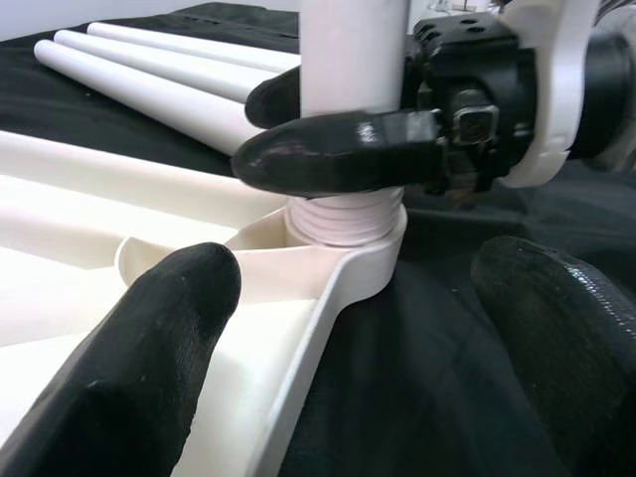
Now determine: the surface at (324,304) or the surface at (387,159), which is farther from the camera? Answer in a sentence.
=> The surface at (324,304) is farther.
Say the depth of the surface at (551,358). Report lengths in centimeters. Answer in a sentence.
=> It's 7.0 cm away.
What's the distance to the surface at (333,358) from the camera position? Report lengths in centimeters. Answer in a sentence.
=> It's 15.9 cm away.
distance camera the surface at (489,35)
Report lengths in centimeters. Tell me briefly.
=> Maybe 12.7 cm.
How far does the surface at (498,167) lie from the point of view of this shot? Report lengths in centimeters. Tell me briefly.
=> 13.4 cm.
